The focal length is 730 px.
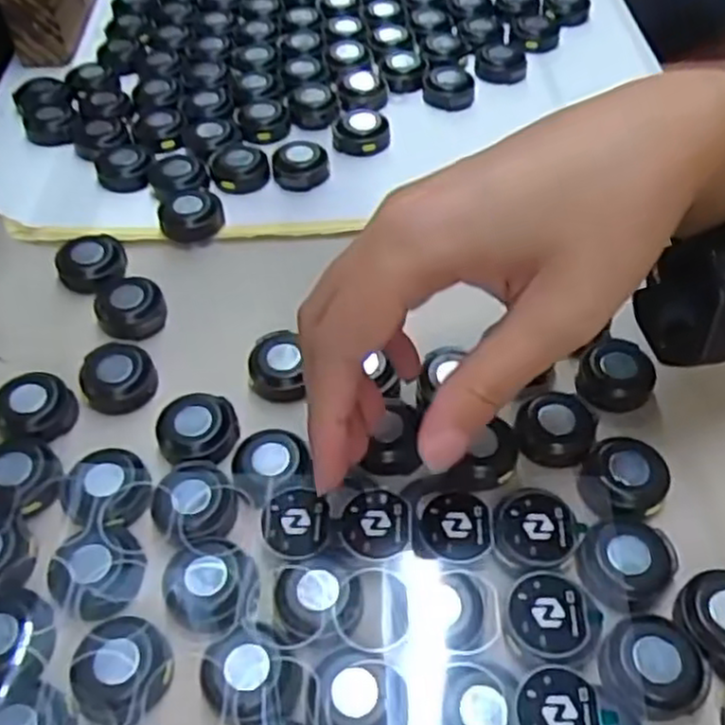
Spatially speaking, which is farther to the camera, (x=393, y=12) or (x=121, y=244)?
(x=393, y=12)

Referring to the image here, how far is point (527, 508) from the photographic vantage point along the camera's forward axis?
0.251m

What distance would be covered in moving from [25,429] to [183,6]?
0.332 m

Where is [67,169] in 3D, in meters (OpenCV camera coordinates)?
(-0.157, -0.102, 0.390)

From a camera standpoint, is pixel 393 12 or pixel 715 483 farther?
pixel 393 12

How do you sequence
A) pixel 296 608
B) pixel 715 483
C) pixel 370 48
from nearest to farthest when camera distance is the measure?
pixel 296 608
pixel 715 483
pixel 370 48

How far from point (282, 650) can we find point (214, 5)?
1.369 feet

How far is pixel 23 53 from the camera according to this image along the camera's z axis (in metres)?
0.448

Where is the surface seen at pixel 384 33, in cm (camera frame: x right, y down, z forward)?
(1.3, -20.0, 44.6)

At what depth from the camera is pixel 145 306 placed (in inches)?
12.33

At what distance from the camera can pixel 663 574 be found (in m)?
0.237

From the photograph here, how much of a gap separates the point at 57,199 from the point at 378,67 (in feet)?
0.642

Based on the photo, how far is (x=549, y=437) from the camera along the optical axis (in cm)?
27.1

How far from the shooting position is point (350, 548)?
245 mm

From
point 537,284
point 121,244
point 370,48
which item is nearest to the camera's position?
point 537,284

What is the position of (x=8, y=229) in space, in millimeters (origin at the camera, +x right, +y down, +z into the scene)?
(-166, -62, 345)

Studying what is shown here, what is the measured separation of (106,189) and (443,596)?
266 mm

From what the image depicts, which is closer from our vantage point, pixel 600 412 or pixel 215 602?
pixel 215 602

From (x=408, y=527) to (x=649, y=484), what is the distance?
87 mm

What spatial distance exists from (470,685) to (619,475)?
0.301 ft

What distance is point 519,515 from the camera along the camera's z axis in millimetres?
250

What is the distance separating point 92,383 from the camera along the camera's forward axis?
0.295 m

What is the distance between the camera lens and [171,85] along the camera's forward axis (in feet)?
1.387
